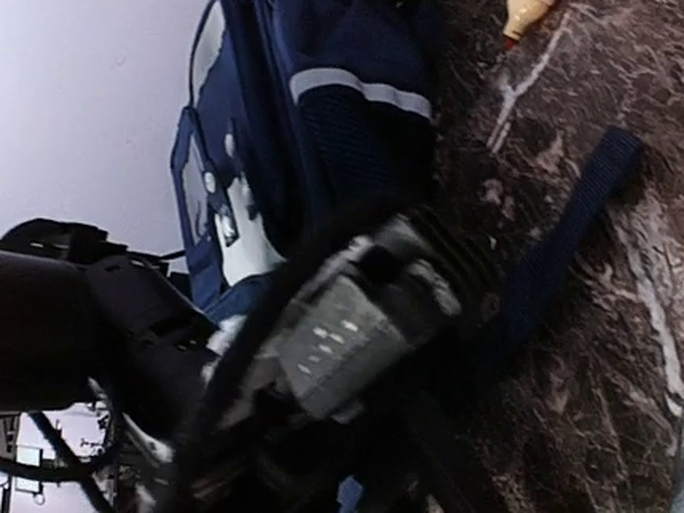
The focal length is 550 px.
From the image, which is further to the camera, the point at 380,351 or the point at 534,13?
the point at 534,13

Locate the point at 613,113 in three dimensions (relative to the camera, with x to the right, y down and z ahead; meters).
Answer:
(0.093, -0.050, 0.169)

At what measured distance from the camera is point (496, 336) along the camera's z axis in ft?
0.67

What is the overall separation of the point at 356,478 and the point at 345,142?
13.4 centimetres

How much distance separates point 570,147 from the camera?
18.6 centimetres

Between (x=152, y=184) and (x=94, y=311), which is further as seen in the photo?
(x=152, y=184)

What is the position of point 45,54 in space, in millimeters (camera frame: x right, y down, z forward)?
(-390, -264, 614)

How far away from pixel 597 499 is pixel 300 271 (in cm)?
12.4

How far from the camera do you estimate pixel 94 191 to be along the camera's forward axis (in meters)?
0.76

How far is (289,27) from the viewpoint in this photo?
0.806 ft

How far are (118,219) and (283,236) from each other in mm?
610

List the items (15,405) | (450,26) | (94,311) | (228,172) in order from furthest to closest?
(228,172) > (450,26) > (94,311) > (15,405)

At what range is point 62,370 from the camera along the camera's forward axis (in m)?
0.16

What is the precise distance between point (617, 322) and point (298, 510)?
0.12 m

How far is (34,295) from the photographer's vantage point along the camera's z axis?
0.16 metres

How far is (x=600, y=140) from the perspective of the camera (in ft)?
0.56

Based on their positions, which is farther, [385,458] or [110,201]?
[110,201]

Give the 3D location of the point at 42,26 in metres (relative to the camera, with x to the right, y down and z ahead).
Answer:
(-0.386, -0.295, 0.588)

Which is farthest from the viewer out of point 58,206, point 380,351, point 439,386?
point 58,206

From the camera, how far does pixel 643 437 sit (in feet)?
0.46

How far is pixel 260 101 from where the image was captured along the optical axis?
0.917 feet

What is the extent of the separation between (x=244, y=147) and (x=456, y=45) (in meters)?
0.12

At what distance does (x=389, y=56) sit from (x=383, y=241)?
173mm
